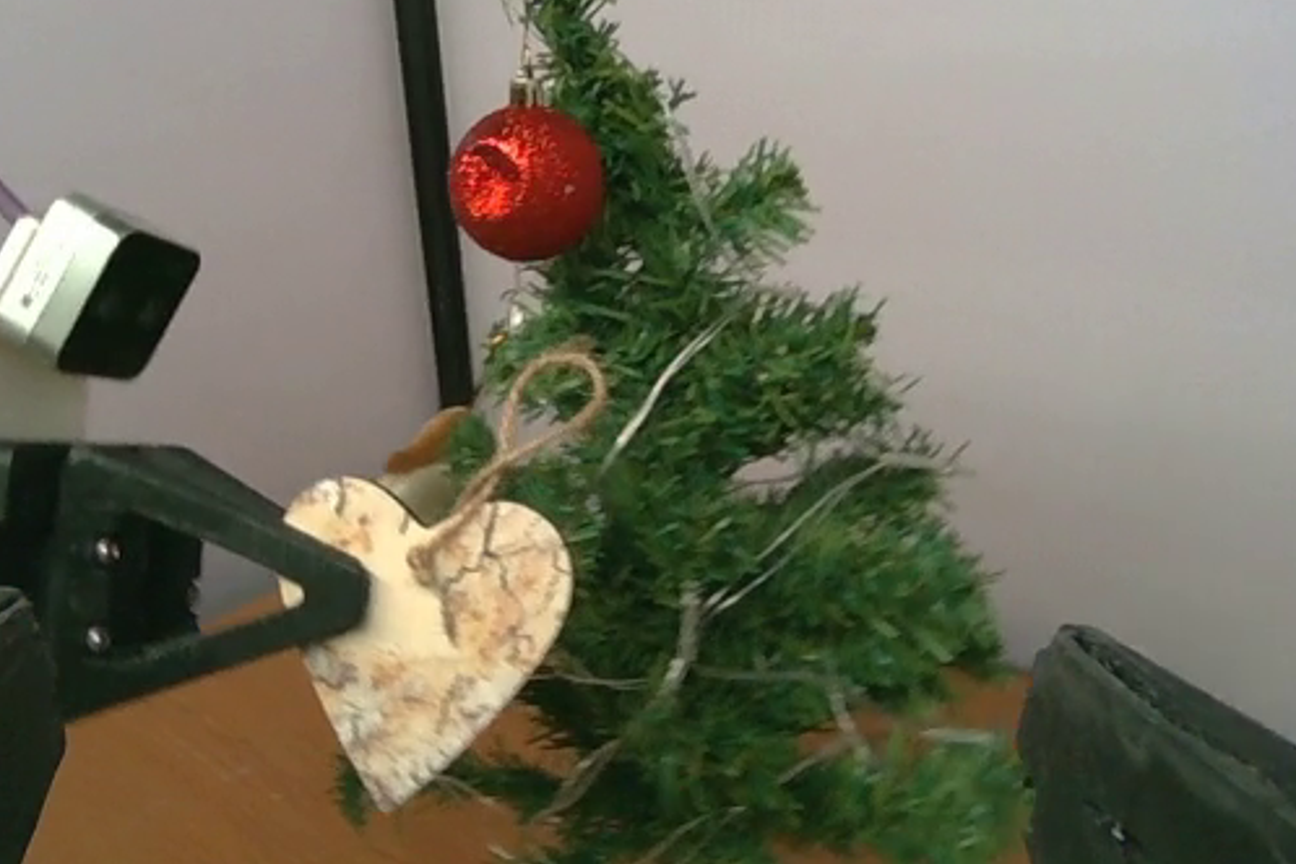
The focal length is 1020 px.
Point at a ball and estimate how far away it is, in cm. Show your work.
Position in the image: (529, 180)
Endpoints: (469, 237), (581, 125)
Size in pixels = sqrt((581 - 469)**2 + (237 - 125)**2) = 158 px
Actual size ~ 4.8 cm
Depth = focal length * actual size / size in pixels = 1020 * 4.8 / 158 = 31.0 cm
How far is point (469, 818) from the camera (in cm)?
60.0
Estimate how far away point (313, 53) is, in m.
0.906
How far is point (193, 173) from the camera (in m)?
0.840
